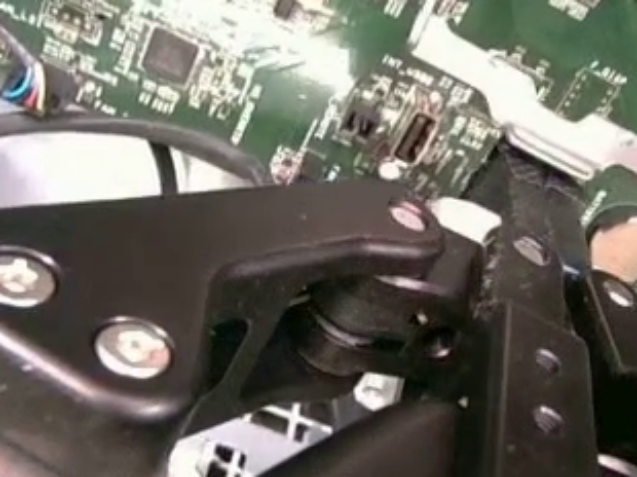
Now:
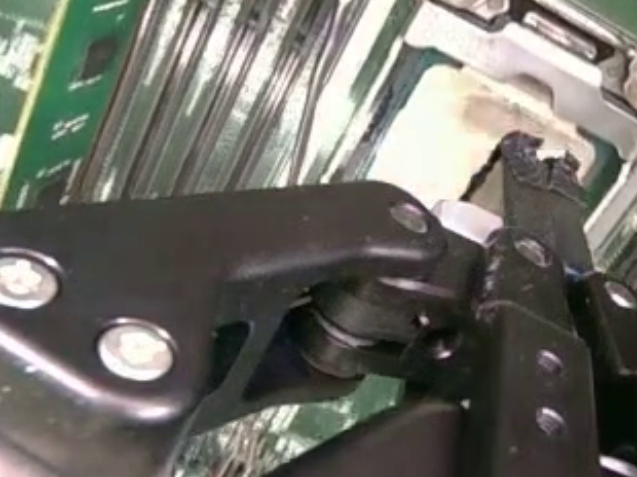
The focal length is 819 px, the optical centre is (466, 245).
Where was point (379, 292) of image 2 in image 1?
moved
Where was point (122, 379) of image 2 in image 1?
on the gripper
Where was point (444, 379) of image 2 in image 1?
on the gripper
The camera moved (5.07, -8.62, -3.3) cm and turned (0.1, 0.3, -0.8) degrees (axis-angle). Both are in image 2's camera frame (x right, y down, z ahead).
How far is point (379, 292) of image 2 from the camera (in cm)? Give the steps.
Same point in image 1: it moved, so can't triangulate
Depth by eye ~ 10.6 cm
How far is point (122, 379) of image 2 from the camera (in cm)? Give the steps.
Same point in image 1: it moves with the camera, so can't triangulate
Depth by eye ~ 6.5 cm
